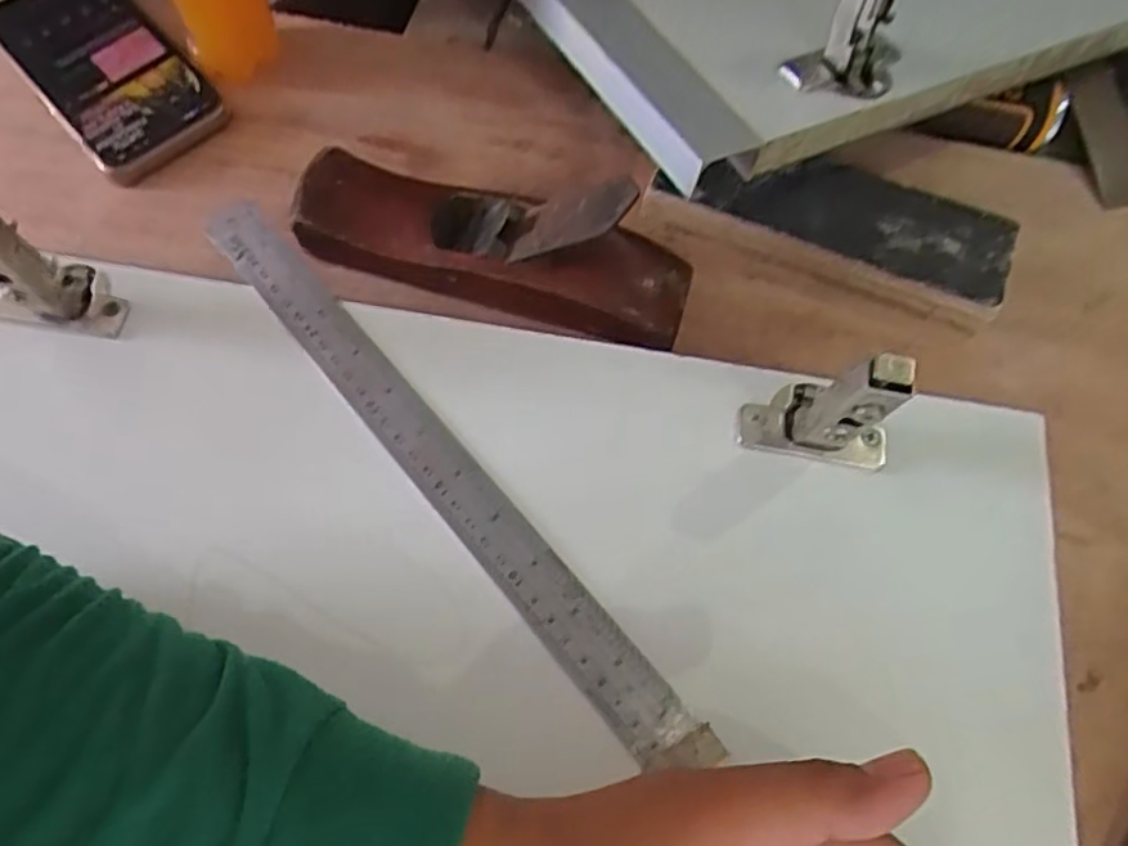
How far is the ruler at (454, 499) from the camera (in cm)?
32.3
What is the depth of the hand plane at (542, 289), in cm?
35.0
